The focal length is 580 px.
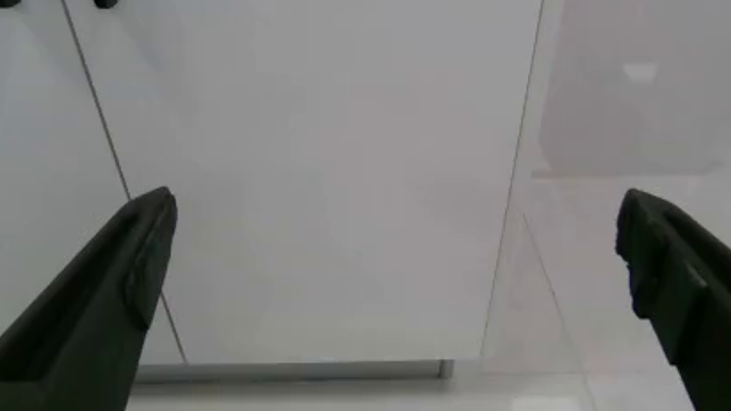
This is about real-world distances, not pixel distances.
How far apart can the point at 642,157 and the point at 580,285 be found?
466 mm

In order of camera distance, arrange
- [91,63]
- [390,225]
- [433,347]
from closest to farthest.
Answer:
1. [91,63]
2. [390,225]
3. [433,347]

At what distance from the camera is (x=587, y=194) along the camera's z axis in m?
1.114

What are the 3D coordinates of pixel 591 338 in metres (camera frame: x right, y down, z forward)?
(0.340, 0.203, 0.877)

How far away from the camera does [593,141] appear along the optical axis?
4.071 feet

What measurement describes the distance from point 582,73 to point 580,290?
45.1cm

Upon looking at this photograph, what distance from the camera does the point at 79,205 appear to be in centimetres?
58.7

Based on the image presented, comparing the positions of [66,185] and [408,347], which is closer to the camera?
[66,185]

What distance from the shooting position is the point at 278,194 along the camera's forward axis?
0.582m

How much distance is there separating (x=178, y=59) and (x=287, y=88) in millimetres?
94

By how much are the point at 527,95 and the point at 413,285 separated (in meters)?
0.256

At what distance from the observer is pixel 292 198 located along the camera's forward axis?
58.5cm

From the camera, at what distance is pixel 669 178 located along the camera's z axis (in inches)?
48.98

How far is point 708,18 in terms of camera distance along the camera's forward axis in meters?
1.092

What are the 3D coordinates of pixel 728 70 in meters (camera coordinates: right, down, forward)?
(0.713, -0.266, 1.155)

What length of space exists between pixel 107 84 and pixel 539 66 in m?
0.372

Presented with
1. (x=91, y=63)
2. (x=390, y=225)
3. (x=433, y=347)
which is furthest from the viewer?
(x=433, y=347)

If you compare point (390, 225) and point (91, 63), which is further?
point (390, 225)

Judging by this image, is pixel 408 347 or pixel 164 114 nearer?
pixel 164 114

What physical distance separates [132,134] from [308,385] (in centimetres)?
45.8

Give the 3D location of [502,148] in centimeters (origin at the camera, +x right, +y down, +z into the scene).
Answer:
(12.6, -5.2, 54.5)

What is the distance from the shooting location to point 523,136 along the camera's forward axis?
1.751ft

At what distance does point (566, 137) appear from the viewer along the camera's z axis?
123.6cm
